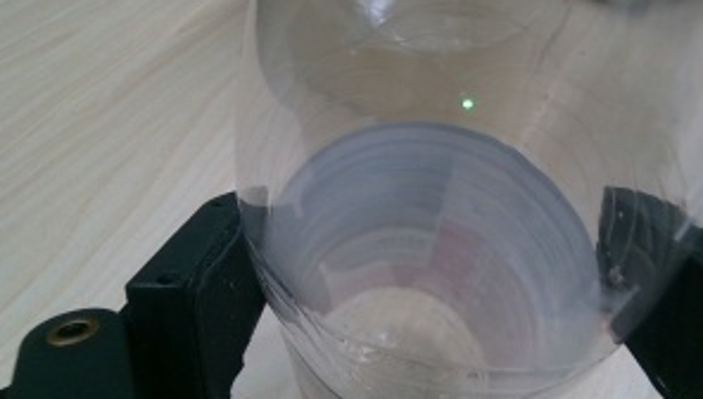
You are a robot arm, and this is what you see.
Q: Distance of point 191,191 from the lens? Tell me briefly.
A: 0.268 metres.
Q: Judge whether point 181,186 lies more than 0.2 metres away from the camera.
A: yes
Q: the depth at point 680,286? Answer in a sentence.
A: Point 680,286 sits about 0.077 metres away.
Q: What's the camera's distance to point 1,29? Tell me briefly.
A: About 0.348 metres from the camera.
